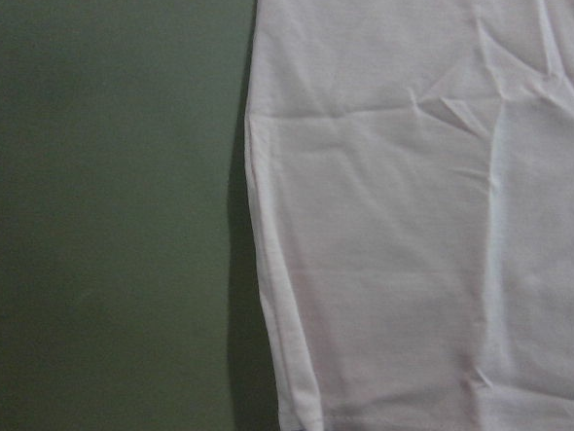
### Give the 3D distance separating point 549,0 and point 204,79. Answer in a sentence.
The segment joining point 549,0 and point 204,79 has a length of 15.5cm.

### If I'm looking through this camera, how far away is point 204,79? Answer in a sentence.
Point 204,79 sits 17.8cm from the camera.

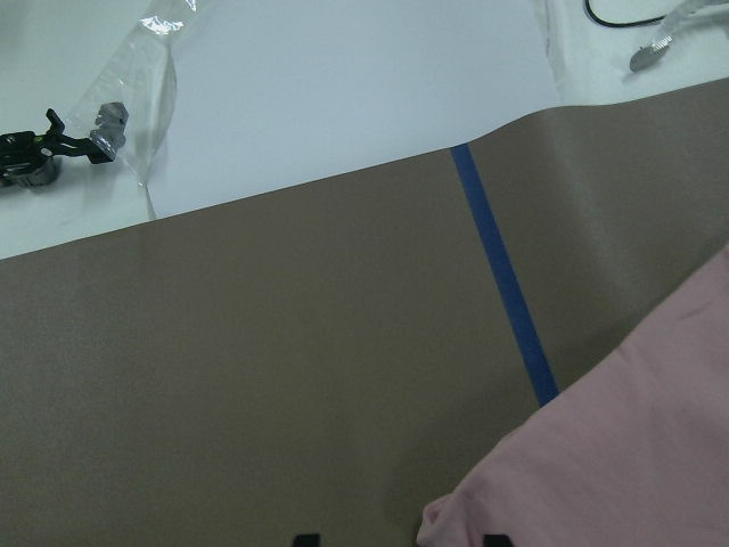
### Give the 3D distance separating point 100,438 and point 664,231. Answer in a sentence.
The segment joining point 100,438 and point 664,231 has a length of 30.0cm.

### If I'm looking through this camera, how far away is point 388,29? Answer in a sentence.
Point 388,29 sits 48.6cm from the camera.

